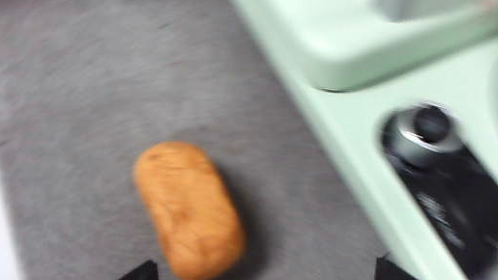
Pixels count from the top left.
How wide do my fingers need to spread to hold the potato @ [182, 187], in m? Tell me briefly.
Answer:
For the potato @ [182, 187], the width is 0.046 m.
